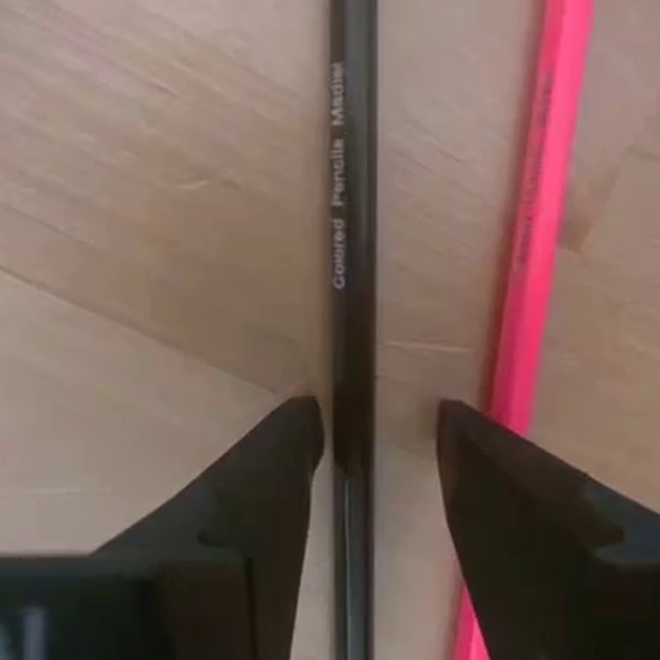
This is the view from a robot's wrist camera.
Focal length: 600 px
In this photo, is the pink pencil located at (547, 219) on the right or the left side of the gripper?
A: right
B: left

A

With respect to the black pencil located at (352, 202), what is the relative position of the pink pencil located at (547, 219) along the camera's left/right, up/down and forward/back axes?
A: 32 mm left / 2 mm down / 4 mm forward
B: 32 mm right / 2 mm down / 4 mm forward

B

